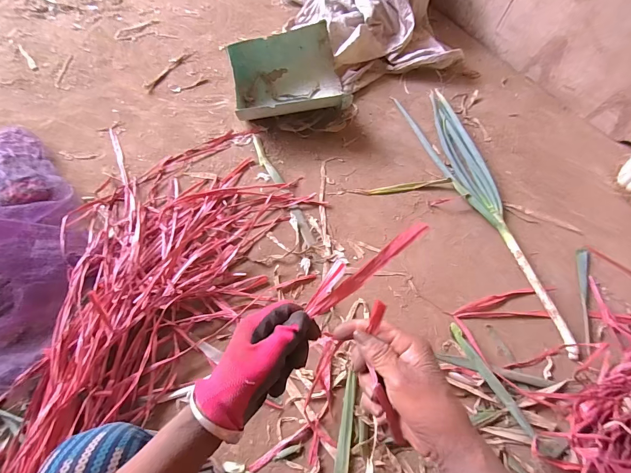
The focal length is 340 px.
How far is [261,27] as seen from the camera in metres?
1.35

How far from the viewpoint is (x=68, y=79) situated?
1170 mm

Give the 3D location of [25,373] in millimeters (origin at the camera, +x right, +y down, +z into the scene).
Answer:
(-591, 279, 682)

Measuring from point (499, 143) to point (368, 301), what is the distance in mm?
705

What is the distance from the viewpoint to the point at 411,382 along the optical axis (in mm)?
275

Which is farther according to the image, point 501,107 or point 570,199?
point 501,107

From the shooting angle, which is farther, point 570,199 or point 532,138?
point 532,138

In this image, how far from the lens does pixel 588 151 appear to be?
3.521ft

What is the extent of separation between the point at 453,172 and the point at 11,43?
5.373 feet

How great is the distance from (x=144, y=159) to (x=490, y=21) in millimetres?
1367

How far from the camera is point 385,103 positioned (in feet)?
3.81

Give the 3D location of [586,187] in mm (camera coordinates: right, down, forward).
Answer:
(808, -147, 1000)

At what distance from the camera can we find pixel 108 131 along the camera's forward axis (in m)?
1.06

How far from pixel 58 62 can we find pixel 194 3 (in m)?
0.59

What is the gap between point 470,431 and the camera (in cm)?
25.6

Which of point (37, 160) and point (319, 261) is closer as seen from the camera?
point (319, 261)

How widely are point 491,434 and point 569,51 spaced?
121.0cm

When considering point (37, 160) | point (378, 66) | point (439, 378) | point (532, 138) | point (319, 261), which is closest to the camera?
point (439, 378)

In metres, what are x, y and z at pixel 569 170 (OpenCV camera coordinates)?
(0.785, -0.205, 1.035)

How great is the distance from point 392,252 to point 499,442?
57.6 cm

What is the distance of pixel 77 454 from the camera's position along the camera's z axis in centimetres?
30.9

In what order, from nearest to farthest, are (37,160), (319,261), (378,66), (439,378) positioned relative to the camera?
(439,378)
(319,261)
(37,160)
(378,66)

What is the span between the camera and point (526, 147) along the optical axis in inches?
42.33
